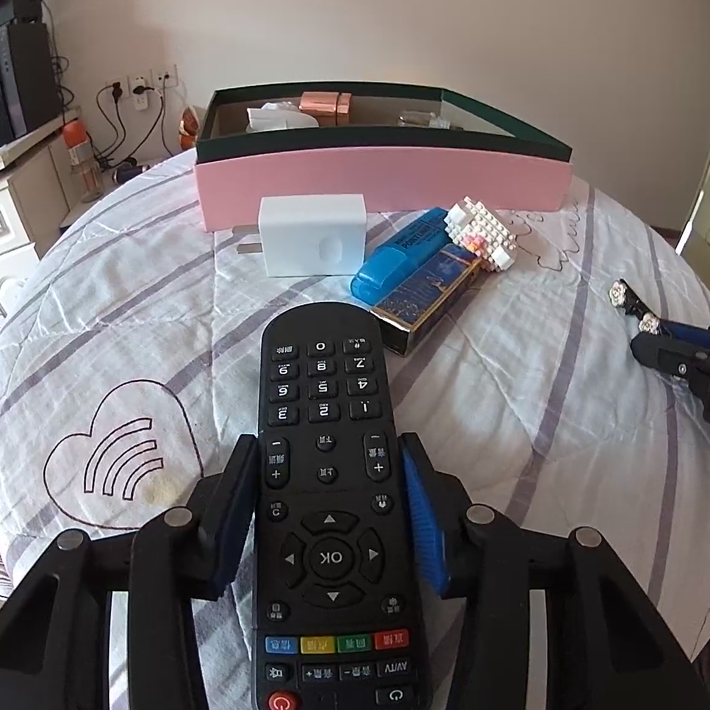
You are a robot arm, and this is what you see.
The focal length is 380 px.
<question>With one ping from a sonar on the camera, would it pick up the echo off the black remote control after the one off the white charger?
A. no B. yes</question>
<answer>A</answer>
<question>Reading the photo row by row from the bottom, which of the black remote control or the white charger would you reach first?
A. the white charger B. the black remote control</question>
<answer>B</answer>
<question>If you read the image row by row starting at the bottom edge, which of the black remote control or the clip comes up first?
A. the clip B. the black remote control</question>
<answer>B</answer>
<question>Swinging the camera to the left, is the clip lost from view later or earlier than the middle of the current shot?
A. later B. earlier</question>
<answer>B</answer>
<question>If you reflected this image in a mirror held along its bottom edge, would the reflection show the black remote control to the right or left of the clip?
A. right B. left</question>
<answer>B</answer>
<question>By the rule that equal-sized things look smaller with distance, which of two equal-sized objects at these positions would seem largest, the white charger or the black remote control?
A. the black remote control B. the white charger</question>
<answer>A</answer>
